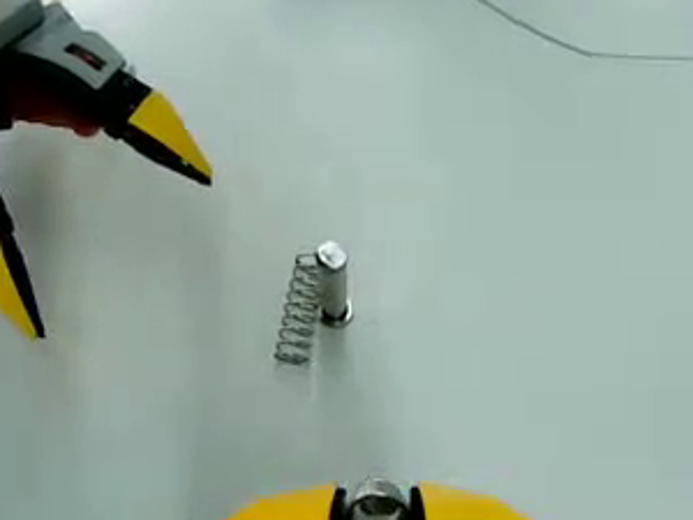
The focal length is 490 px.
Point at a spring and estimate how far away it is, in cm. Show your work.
Position in the image: (301, 308)
Opposite edges: (290, 364), (312, 253)
Span in pixels = √((312 - 290)² + (364 - 253)²) = 113 px
Real span ≈ 5.5 cm
Distance = focal length · real span / span in pixels = 490 · 5.5 / 113 = 23.8 cm
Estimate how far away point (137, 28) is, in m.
0.322
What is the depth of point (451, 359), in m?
0.217
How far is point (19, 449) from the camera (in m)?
0.180
